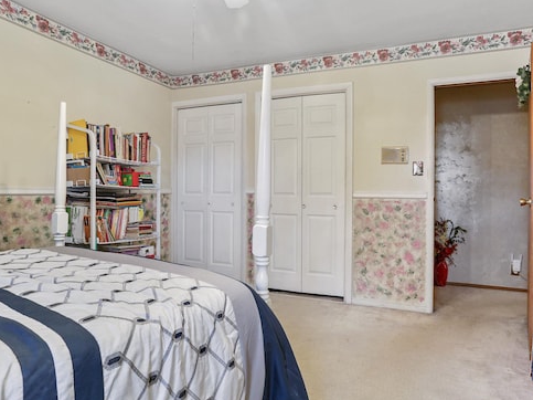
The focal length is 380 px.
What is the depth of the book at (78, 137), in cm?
282.8
